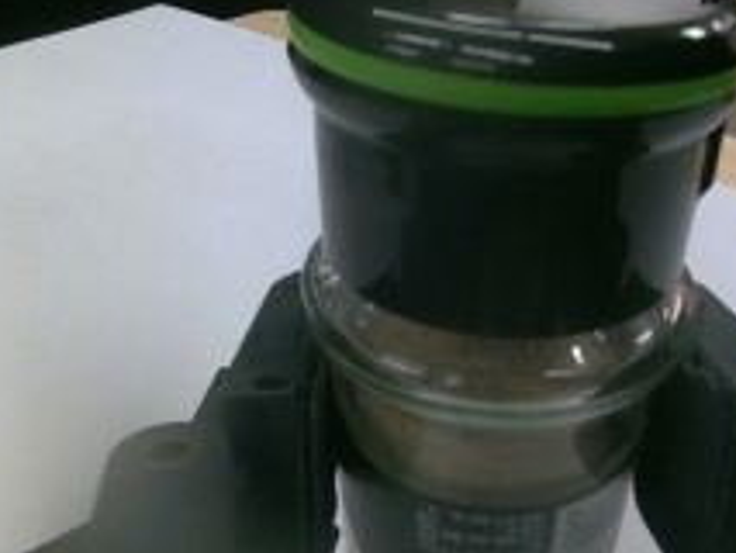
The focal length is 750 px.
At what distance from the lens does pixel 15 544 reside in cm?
17.8

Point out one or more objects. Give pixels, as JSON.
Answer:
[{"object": "clear glass jar", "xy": [513, 368]}]

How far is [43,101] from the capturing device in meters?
0.391

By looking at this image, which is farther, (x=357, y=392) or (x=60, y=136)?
(x=60, y=136)

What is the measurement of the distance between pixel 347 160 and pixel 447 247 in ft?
0.035

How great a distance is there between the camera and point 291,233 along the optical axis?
287 mm

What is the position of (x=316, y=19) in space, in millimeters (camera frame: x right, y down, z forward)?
(-4, -20, 57)

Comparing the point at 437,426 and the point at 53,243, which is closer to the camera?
the point at 437,426

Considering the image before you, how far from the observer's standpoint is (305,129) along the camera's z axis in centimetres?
36.2

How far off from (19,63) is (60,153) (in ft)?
0.430

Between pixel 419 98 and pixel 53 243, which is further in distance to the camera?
pixel 53 243

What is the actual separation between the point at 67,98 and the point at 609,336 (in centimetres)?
38.5

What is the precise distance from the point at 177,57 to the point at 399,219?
41.9cm

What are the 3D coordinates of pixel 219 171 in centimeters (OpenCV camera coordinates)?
(-6.3, -4.5, 32.8)

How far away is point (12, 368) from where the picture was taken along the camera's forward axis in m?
0.227

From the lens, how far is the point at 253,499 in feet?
0.239

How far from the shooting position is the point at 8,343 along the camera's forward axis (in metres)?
0.237

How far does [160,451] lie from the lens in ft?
0.221
